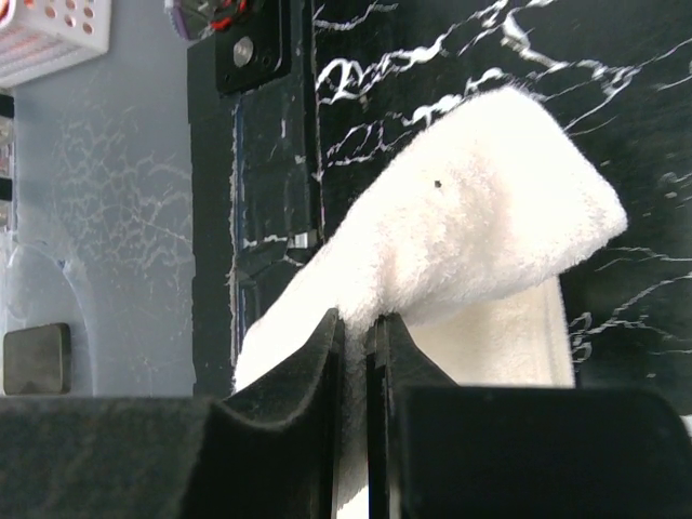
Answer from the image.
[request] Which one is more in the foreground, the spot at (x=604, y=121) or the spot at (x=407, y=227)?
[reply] spot at (x=407, y=227)
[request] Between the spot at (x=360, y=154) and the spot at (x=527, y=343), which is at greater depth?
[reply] spot at (x=360, y=154)
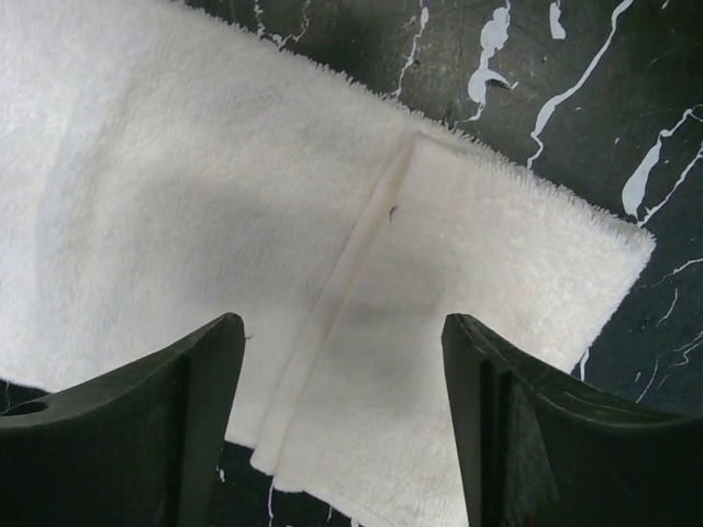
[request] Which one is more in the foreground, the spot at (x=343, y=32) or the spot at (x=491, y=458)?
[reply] spot at (x=491, y=458)
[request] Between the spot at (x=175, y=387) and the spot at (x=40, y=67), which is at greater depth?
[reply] spot at (x=40, y=67)
